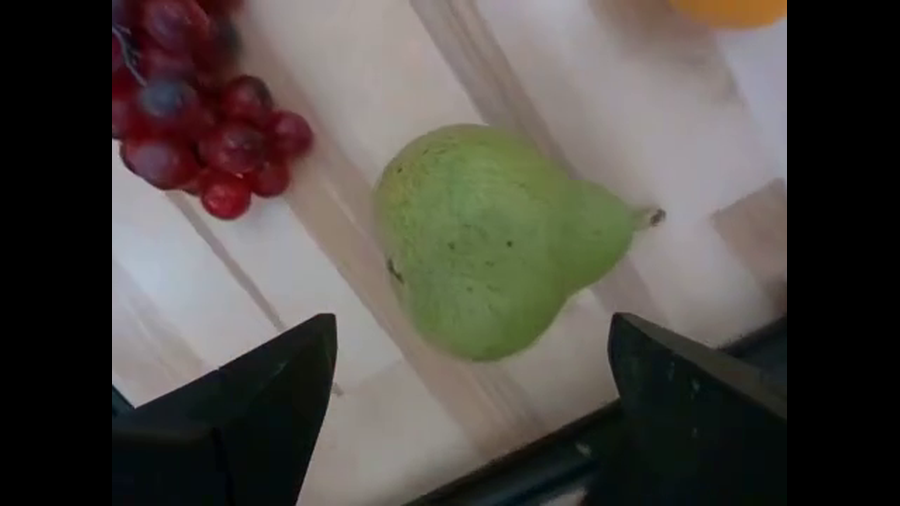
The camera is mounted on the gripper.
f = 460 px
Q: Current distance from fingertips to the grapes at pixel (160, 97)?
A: about 11.9 cm
